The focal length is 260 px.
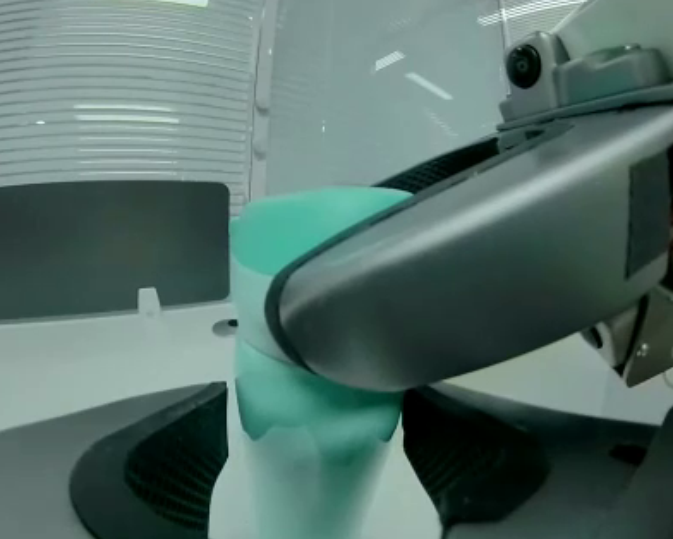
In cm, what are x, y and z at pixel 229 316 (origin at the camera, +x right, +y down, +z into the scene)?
(-21.1, 9.5, 48.4)

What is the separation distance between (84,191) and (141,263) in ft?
0.538

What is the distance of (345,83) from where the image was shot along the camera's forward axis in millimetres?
582

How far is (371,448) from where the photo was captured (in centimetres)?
7.2

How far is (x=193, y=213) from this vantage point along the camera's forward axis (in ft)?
1.439

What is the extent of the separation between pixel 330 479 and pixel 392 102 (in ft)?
2.776

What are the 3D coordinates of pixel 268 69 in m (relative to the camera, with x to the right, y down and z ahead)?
(-0.142, -0.435, 0.464)

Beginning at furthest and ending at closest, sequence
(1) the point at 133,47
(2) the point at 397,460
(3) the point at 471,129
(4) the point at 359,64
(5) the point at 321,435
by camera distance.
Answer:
(3) the point at 471,129
(4) the point at 359,64
(1) the point at 133,47
(2) the point at 397,460
(5) the point at 321,435

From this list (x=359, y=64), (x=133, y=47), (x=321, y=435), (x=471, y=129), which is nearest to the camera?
(x=321, y=435)

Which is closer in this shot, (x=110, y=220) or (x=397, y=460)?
(x=397, y=460)

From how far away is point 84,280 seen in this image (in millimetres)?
350

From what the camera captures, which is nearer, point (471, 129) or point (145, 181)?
point (145, 181)

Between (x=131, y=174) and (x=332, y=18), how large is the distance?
0.618 m

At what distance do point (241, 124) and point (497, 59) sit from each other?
136.6 centimetres

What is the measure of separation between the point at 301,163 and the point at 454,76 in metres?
0.766

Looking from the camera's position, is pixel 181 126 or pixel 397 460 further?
pixel 181 126

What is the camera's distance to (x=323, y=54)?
52.6 cm

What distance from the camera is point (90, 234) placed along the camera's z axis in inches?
13.32

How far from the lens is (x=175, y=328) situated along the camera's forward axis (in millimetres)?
407

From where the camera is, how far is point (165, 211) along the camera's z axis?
0.408 meters

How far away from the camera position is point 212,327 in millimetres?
433

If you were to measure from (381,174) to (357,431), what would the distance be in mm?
741

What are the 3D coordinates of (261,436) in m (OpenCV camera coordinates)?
(-0.023, 0.053, 0.072)
